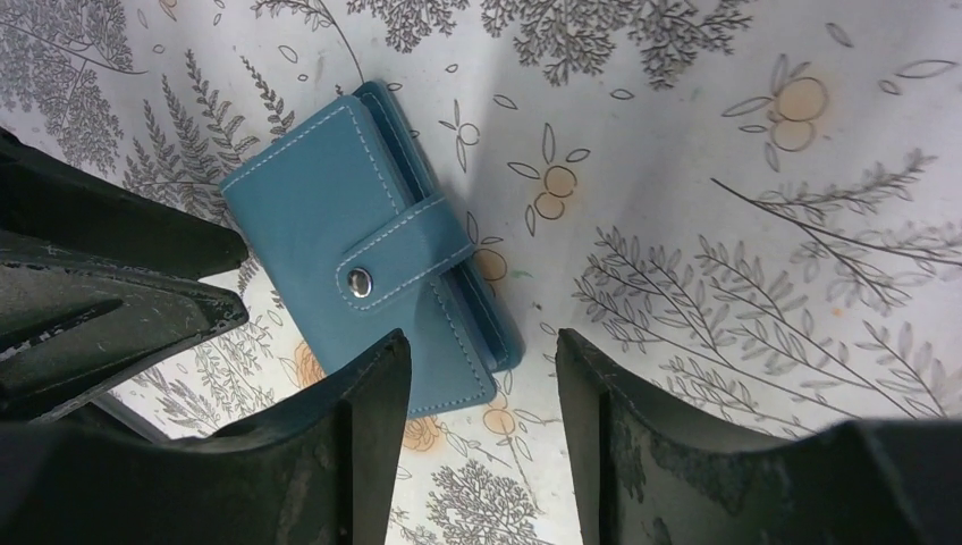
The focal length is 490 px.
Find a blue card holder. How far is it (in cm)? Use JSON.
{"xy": [348, 224], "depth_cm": 15.6}
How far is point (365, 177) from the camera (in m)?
0.148
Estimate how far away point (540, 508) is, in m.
0.187
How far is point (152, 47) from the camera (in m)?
0.192
